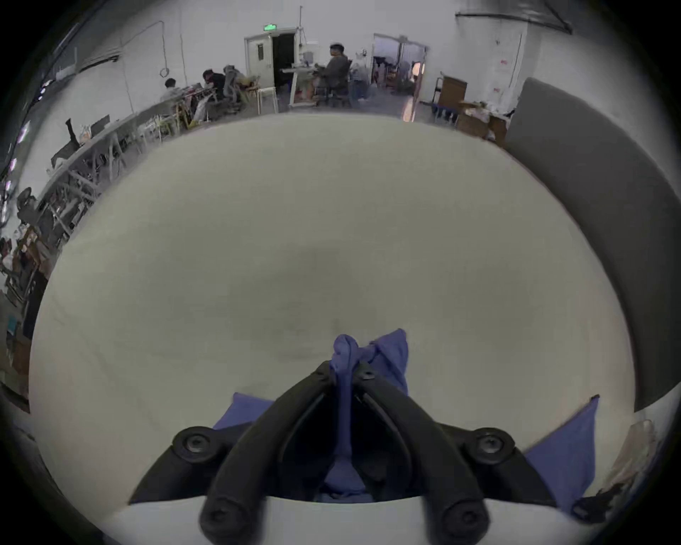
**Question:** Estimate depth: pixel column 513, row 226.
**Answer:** The distance from the camera to pixel column 513, row 226 is 0.324 metres.

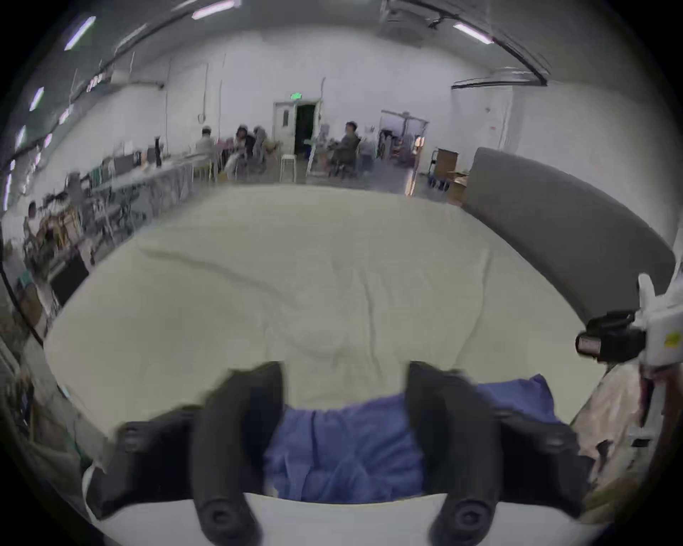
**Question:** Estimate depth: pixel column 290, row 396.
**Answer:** The distance from the camera to pixel column 290, row 396 is 0.268 metres.

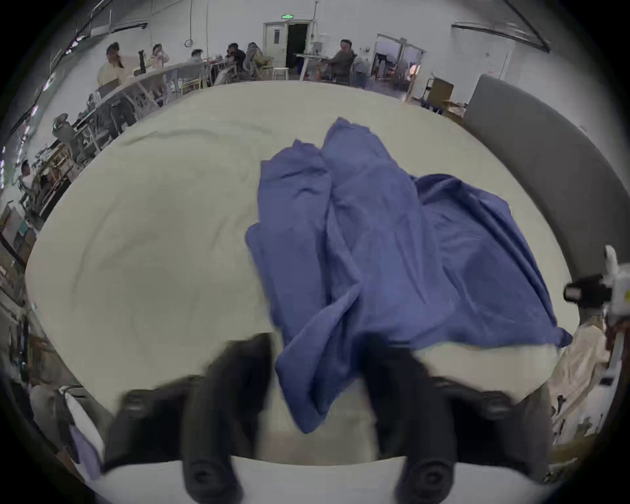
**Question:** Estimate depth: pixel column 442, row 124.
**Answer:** The distance from the camera to pixel column 442, row 124 is 0.668 metres.

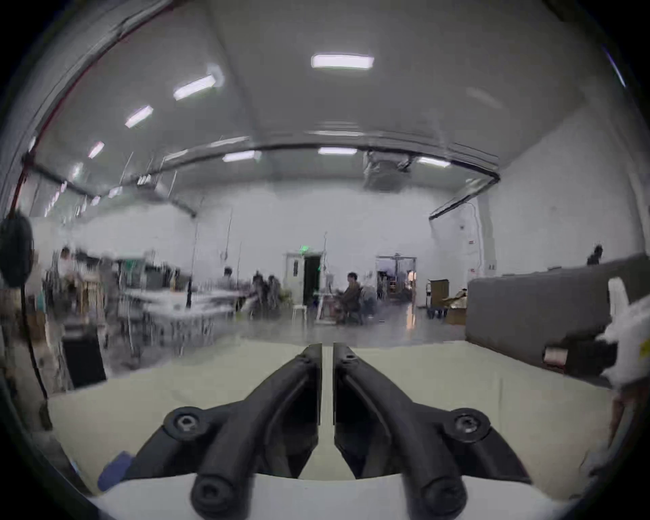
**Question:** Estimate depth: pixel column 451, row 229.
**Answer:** The distance from the camera to pixel column 451, row 229 is 7.155 metres.

